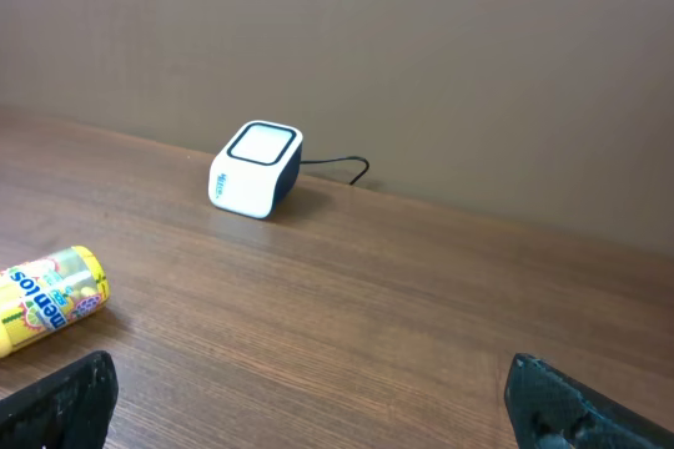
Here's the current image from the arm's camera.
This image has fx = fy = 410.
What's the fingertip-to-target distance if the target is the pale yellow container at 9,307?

274 millimeters

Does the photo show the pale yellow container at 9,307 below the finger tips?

no

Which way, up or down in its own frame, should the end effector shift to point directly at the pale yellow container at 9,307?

down

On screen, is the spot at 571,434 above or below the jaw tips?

below

